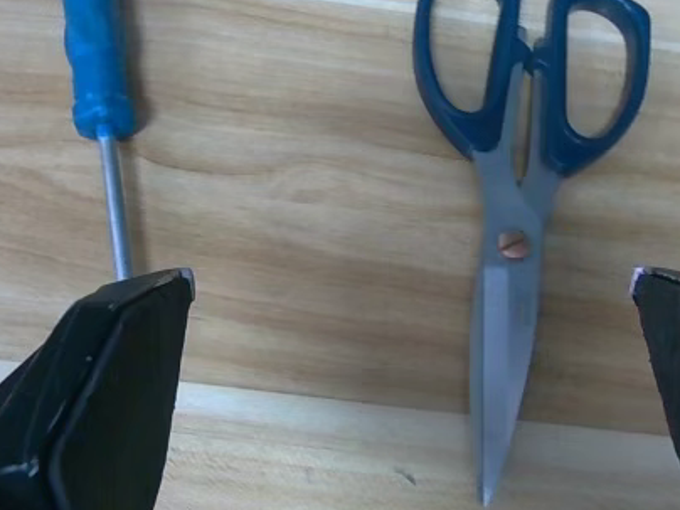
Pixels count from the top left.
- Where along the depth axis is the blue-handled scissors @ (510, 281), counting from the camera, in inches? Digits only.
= 7
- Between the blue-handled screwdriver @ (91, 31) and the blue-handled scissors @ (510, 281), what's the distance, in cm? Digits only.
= 15
